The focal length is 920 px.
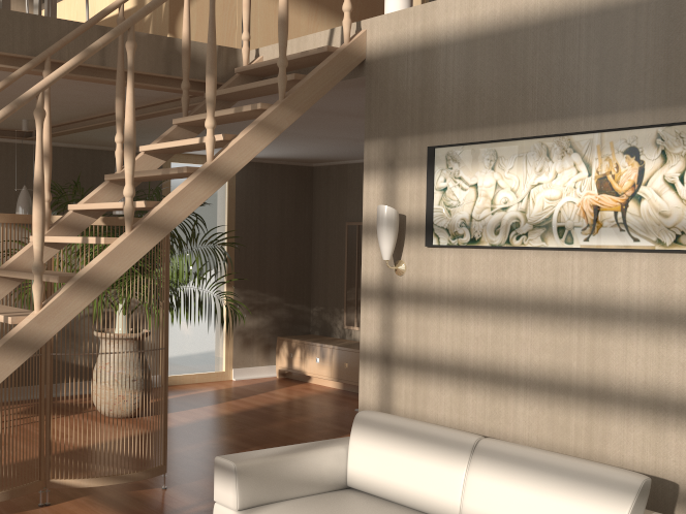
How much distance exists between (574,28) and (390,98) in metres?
1.11

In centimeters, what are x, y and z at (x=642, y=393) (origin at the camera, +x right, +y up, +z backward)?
(116, -54, -367)

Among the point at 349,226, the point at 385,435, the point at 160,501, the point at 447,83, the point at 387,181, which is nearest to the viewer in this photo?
the point at 385,435

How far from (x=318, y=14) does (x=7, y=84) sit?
3.33 metres

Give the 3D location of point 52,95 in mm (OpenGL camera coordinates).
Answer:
(-1966, 1095, -6094)

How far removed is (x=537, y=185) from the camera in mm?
4032

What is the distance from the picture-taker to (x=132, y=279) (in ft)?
23.9

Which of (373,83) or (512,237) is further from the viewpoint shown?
(373,83)

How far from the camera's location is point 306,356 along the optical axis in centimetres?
968

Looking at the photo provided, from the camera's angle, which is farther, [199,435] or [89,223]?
[199,435]

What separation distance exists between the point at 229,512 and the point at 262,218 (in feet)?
20.9

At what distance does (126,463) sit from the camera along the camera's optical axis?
6.05 m

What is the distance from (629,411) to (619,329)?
32 centimetres

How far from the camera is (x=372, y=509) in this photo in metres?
3.85

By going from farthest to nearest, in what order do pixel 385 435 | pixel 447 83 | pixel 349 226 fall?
pixel 349 226 → pixel 447 83 → pixel 385 435

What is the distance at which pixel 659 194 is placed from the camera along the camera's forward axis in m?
3.61

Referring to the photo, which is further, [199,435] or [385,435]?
[199,435]

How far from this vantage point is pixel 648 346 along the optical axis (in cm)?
365

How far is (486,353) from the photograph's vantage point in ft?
14.0

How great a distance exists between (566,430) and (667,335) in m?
0.62

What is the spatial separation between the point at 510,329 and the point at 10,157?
18.5ft

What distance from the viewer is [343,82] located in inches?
199

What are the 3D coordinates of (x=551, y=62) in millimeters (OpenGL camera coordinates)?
(884, 830, -4000)
